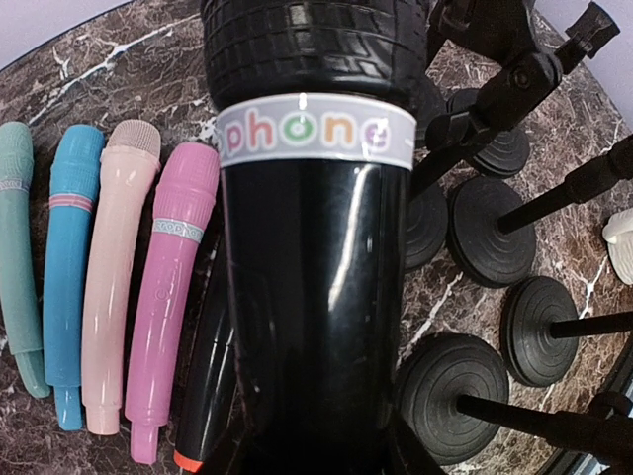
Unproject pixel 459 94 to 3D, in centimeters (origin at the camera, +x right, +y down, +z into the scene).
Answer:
(16.3, -15.5, 31.9)

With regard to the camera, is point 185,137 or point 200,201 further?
point 185,137

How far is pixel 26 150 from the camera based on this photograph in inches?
8.31

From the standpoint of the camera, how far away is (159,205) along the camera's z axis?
21.8 centimetres

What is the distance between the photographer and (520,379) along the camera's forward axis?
254 mm

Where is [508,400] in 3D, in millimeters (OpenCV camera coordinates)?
(188, 151, 255)

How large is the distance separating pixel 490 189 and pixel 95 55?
43.5 cm

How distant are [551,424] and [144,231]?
0.997 ft

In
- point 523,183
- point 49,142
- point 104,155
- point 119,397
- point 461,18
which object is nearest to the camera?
point 461,18

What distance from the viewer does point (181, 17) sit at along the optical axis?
31.3 centimetres

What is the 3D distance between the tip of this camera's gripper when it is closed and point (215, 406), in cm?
13.2

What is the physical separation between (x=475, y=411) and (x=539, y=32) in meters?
0.64

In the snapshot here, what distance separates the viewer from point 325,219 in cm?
4.8

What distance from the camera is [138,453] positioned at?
0.597ft

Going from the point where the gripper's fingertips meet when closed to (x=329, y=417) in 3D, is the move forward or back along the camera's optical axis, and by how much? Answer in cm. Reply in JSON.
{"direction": "back", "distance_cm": 3.9}

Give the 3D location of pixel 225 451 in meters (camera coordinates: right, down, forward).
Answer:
(-0.020, 0.052, 0.070)

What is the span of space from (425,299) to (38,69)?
47.6 cm

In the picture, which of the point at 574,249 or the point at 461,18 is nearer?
the point at 461,18

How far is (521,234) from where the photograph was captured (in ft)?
0.93

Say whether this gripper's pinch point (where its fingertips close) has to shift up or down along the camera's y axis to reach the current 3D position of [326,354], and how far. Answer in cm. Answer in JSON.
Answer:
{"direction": "up", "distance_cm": 3.6}

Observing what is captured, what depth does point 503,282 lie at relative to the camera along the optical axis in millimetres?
269

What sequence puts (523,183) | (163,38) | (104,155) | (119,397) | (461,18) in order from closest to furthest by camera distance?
(461,18)
(119,397)
(104,155)
(163,38)
(523,183)

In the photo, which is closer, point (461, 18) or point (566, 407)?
point (461, 18)

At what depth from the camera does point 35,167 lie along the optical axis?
0.796 ft

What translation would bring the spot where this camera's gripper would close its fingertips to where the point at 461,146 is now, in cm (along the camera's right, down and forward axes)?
(7.6, -10.1, 6.5)

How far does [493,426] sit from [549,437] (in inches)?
4.28

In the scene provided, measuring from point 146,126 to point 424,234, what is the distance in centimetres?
23.4
